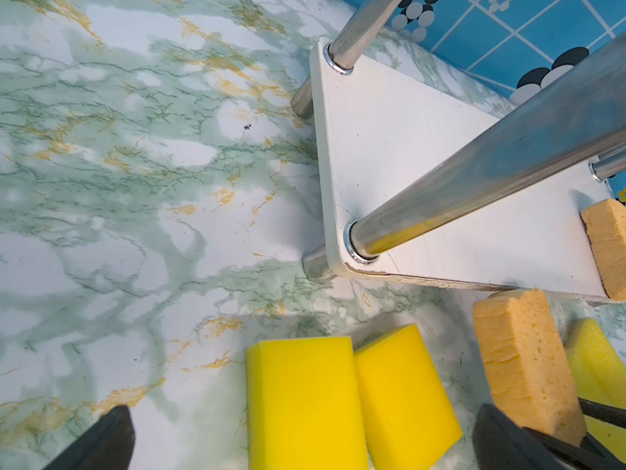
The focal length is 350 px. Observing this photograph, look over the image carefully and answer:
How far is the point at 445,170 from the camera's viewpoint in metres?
0.175

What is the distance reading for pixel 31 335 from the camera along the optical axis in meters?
0.186

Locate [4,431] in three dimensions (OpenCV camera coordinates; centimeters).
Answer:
(-15.0, 8.9, 16.9)

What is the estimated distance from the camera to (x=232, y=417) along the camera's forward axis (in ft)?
0.740

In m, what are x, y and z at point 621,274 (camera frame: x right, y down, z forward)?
(0.335, 0.040, 0.394)

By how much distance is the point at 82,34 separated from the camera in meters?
0.256

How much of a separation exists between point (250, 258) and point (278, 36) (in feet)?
0.791

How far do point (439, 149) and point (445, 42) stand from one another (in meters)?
0.347

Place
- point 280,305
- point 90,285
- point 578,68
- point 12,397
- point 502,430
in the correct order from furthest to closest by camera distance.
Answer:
point 280,305, point 90,285, point 12,397, point 578,68, point 502,430

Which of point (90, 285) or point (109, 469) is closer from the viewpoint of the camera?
point (109, 469)

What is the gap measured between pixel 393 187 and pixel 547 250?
0.204m

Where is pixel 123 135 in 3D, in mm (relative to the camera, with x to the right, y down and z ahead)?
(-138, -68, 247)

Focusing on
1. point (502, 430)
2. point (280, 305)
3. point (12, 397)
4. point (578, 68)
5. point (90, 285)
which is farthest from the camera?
point (280, 305)

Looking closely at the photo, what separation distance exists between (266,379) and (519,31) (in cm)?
63.7

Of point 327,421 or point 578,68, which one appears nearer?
point 578,68

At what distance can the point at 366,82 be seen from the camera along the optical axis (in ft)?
1.012

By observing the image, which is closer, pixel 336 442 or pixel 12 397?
pixel 12 397

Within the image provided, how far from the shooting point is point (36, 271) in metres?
0.195

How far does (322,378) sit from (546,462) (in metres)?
0.171

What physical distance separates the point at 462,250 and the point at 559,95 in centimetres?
17.6

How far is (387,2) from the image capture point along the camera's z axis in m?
0.245

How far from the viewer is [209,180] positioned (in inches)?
10.70

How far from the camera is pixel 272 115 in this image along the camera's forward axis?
328mm
